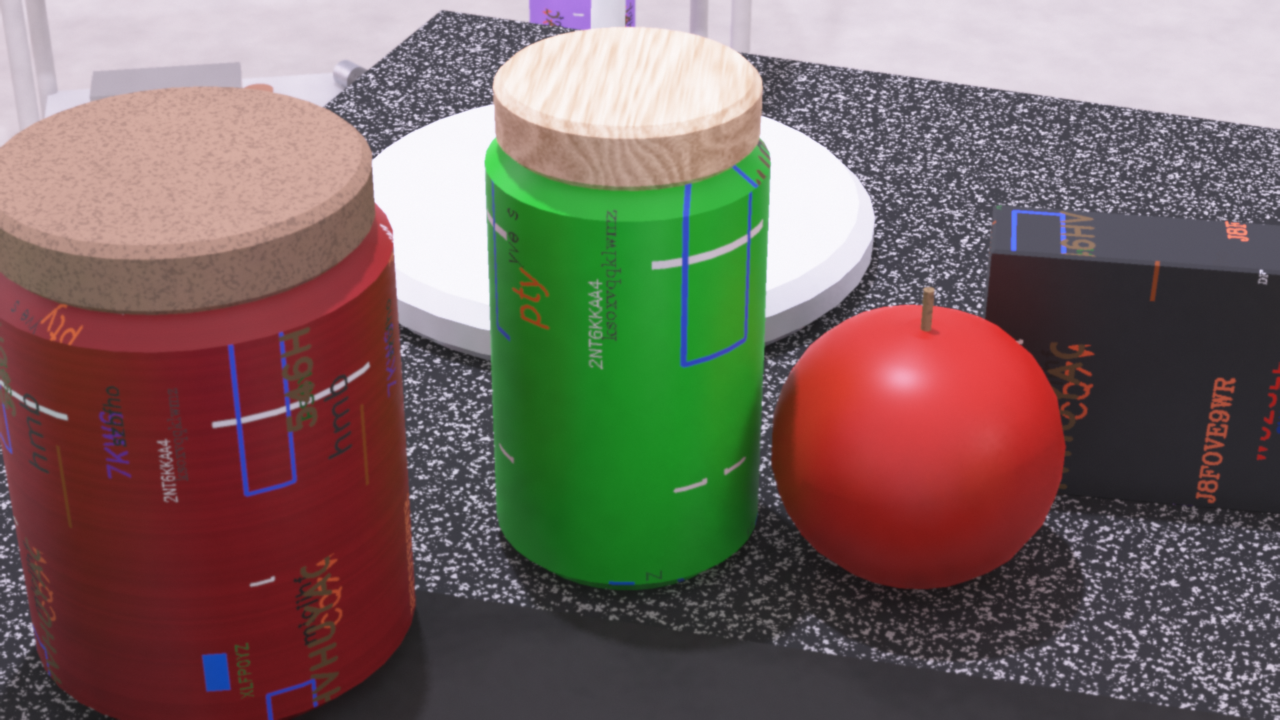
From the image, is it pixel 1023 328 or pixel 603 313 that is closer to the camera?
pixel 603 313

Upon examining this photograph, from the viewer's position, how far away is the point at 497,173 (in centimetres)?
47.1

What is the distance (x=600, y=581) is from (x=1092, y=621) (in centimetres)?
11.5

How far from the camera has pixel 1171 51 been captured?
239.0cm

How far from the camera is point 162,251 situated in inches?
15.76

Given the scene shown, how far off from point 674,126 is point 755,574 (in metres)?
0.122

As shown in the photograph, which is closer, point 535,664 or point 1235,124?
point 535,664

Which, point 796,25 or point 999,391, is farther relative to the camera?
point 796,25

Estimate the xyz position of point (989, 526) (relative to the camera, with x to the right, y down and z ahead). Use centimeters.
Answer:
(7.8, 3.7, 48.1)

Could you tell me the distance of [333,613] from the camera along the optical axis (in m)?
0.452

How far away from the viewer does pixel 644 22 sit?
2459 millimetres

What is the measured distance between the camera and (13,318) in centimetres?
41.5

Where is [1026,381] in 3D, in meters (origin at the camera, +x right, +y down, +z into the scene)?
(0.088, 0.005, 0.487)

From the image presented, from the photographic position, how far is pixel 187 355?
1.336ft

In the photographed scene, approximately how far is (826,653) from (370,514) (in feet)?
0.361

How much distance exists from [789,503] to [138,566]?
5.97 inches

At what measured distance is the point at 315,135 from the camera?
44.3cm
